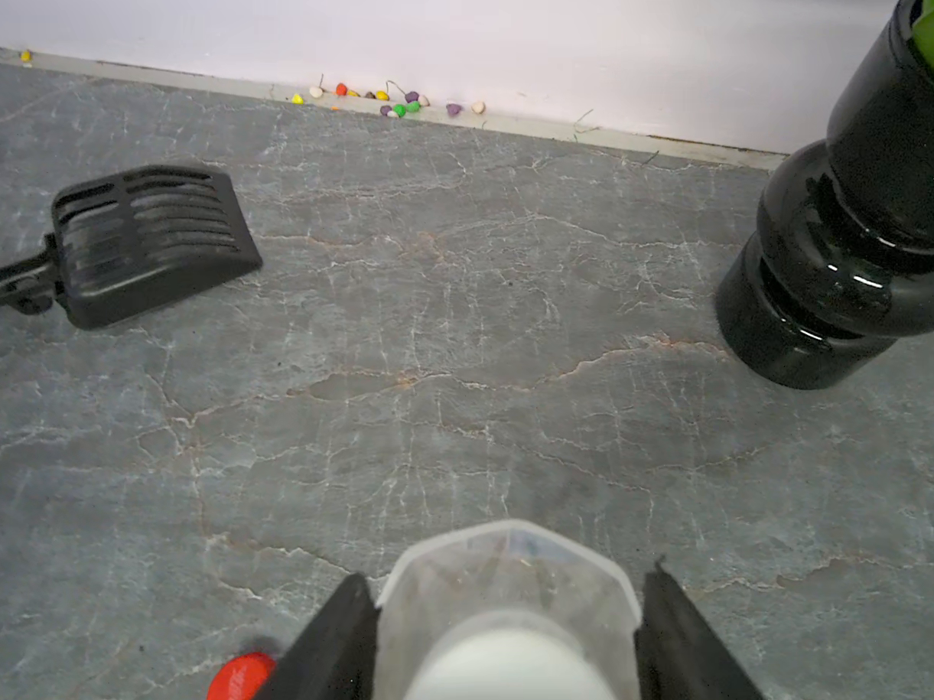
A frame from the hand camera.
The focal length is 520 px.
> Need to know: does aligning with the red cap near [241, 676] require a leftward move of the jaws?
yes
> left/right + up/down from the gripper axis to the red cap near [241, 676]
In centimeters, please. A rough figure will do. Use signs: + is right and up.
(-12, -15)
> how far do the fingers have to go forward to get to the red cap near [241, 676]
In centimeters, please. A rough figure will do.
8
